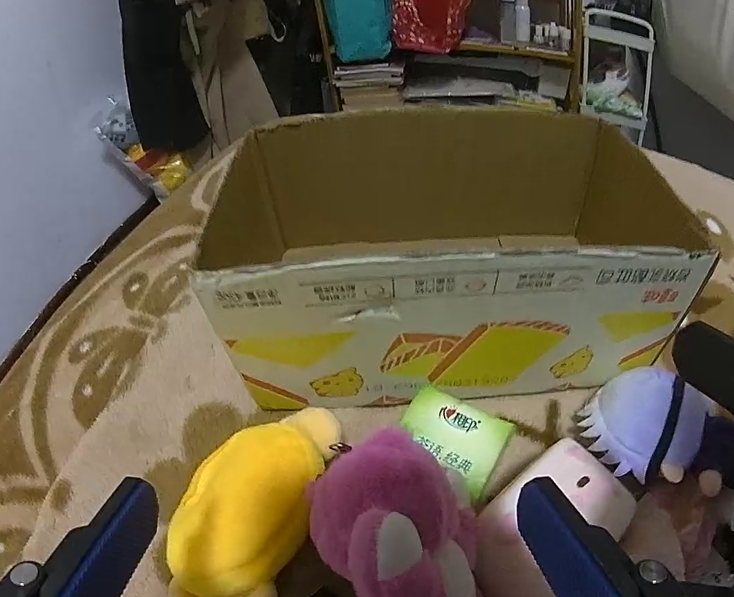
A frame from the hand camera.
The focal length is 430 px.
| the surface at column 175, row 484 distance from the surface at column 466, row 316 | 0.180 metres |
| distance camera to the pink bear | 0.098 metres |
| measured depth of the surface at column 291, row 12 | 1.062 metres |
